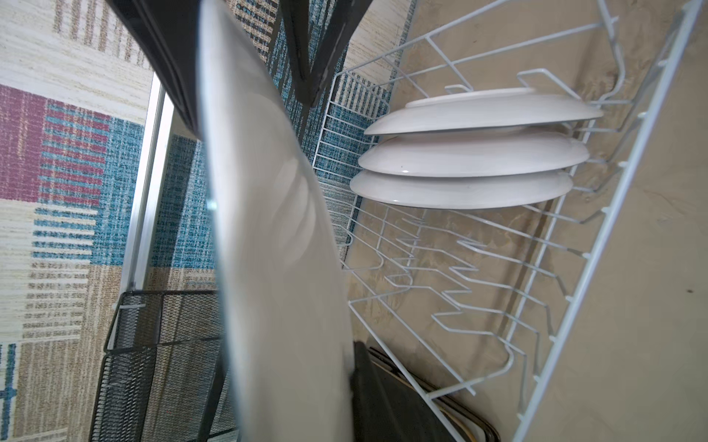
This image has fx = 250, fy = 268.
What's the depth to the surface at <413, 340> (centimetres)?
approximately 36.8 centimetres
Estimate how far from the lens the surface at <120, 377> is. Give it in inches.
approximately 11.6 inches
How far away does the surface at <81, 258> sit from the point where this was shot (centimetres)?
approximately 37.8 centimetres
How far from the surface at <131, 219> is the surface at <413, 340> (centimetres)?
approximately 44.5 centimetres
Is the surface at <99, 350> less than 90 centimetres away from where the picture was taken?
yes
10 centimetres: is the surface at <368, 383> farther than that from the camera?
no
